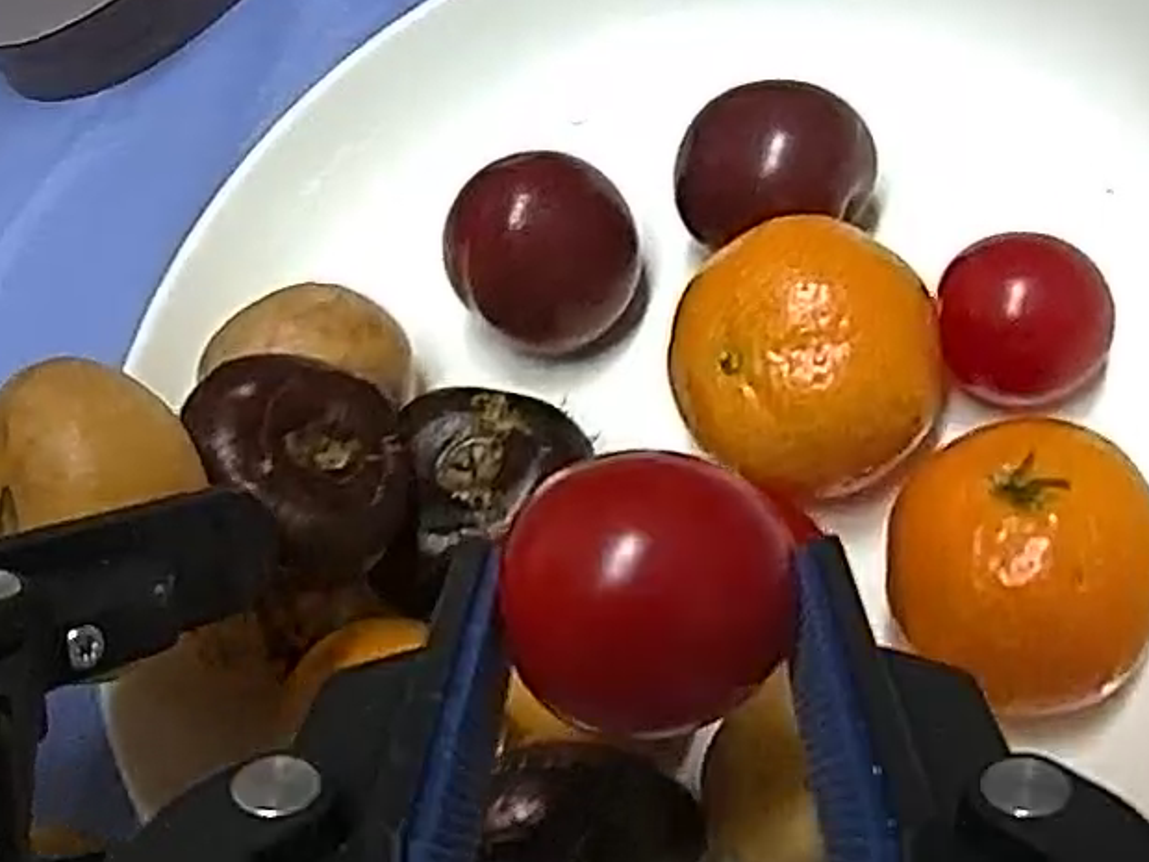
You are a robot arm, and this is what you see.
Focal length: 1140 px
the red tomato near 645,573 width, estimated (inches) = 1.1
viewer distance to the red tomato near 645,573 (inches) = 4.1
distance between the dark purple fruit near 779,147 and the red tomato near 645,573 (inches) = 4.7
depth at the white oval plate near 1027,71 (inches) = 9.2
